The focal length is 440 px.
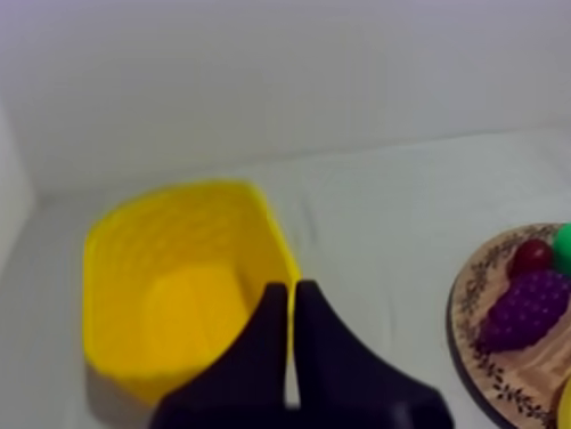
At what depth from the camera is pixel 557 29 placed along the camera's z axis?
65.6 cm

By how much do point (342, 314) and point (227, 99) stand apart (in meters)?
0.398

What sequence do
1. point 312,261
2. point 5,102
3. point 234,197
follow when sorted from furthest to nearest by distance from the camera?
1. point 5,102
2. point 312,261
3. point 234,197

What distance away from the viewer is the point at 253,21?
0.629 metres

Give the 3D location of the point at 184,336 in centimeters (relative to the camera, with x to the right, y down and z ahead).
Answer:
(-11.0, 13.1, 45.7)

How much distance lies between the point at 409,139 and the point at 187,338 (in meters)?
0.526

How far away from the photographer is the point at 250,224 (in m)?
0.471

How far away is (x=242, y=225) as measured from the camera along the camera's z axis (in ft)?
1.593

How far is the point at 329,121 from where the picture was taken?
73.3 cm

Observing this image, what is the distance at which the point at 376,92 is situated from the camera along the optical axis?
0.712m

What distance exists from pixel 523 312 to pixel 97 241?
437mm

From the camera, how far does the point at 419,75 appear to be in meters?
0.699

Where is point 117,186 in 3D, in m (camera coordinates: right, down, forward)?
(-0.302, -0.051, 0.755)

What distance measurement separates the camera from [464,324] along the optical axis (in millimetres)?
423

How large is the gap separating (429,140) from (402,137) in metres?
0.053

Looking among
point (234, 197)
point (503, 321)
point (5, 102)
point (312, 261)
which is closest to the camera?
point (503, 321)

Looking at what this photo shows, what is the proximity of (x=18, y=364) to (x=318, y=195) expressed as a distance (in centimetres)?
49.6

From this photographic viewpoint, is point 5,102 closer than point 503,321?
No

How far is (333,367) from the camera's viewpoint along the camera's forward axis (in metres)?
0.079

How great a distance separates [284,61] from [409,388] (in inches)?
25.85

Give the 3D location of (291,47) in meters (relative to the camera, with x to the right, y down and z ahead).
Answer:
(0.009, -0.262, 0.658)

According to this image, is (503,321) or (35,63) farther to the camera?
(35,63)

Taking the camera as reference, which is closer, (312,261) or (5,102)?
(312,261)
